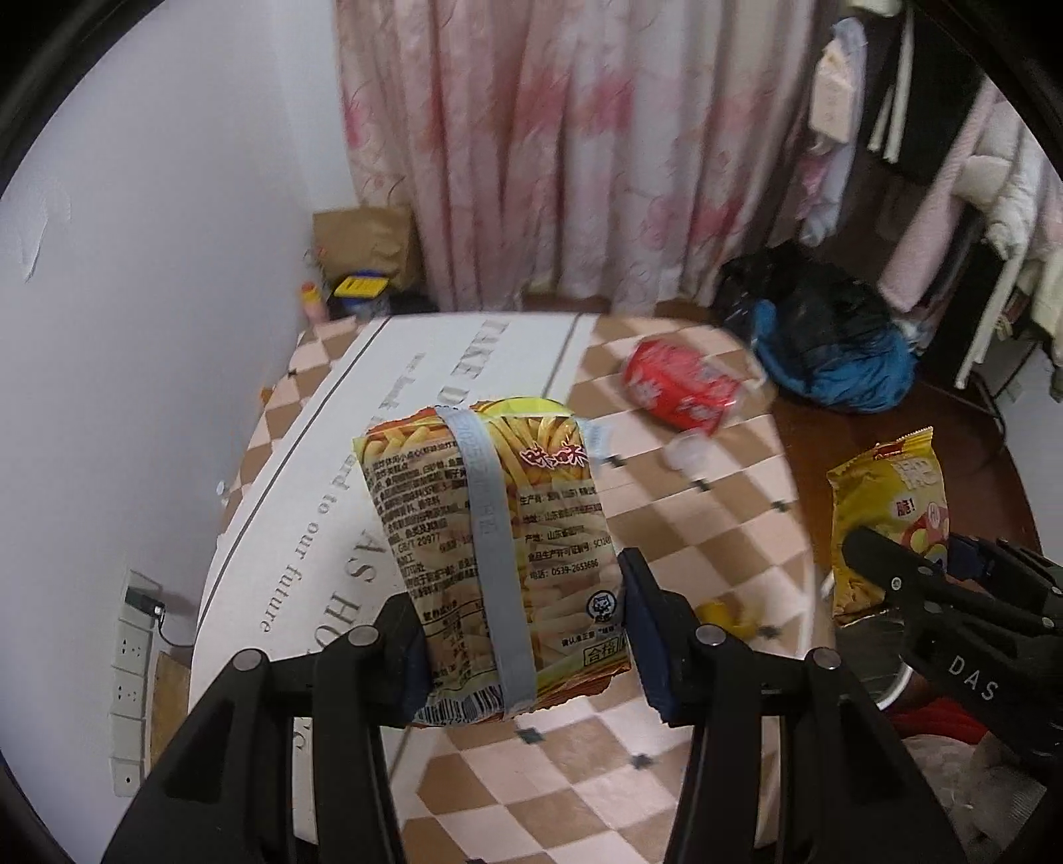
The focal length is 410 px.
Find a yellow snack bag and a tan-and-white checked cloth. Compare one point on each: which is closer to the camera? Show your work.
Yellow snack bag: pixel (485, 499), depth ≈ 9.4 cm
Tan-and-white checked cloth: pixel (581, 781), depth ≈ 20.9 cm
Comparison: 9.4 < 20.9
Closer to the camera: yellow snack bag
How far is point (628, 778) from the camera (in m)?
0.209
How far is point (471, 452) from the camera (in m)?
0.096
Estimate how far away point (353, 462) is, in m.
0.352
